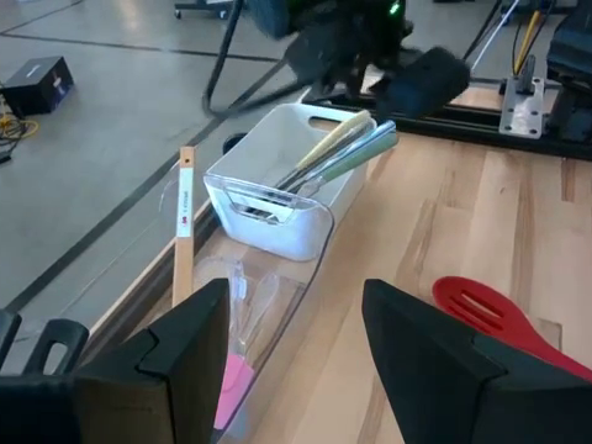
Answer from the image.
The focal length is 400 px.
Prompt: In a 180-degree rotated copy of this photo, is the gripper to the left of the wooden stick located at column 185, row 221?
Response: yes

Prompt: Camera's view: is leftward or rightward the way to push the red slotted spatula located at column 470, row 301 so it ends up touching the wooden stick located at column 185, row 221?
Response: leftward

